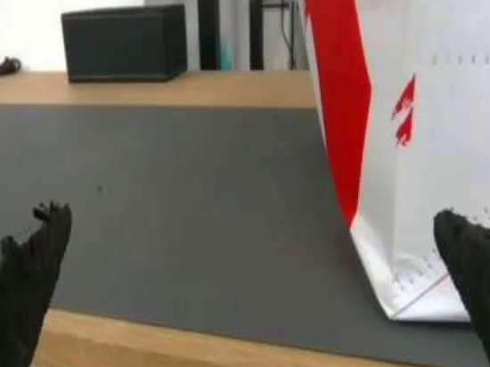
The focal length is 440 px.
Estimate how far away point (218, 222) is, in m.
0.365
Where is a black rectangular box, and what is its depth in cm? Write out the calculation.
Position in the image: (138, 43)
Endpoints: (65, 49), (185, 41)
Span in the image = sqrt((185 - 65)^2 + (49 - 41)^2) = 120 px
Real span ≈ 22.4 cm
Distance = focal length * real span / span in the image = 440 * 22.4 / 120 = 82.1 cm
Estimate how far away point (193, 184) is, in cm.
42.4
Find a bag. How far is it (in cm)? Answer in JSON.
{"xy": [473, 25], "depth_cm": 19.1}
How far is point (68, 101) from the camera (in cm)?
69.8
